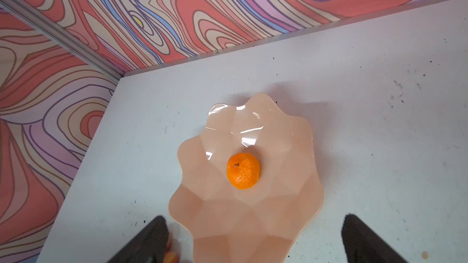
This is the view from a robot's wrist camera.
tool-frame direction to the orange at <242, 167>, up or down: down
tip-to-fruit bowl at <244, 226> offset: 11 mm left, 197 mm down, 138 mm forward
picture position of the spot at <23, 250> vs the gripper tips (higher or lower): lower
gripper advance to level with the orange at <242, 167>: 189 mm
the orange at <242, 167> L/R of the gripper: left
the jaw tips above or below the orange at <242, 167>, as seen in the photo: below
